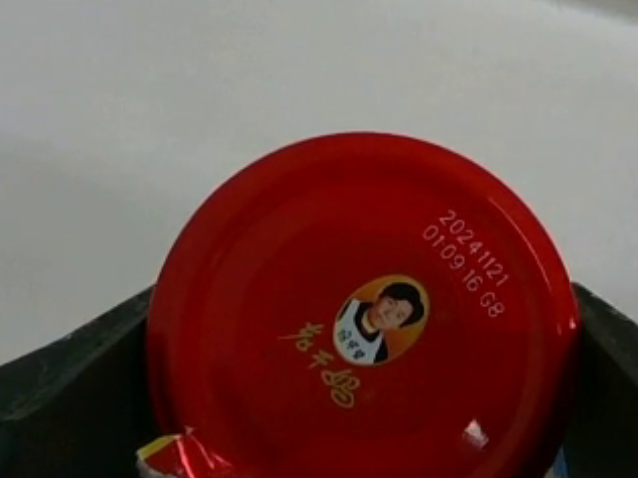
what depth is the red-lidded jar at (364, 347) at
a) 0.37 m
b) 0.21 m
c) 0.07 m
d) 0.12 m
d
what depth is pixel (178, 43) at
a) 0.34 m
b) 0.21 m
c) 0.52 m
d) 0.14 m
c
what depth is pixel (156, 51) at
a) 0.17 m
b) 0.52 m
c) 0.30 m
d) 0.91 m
b
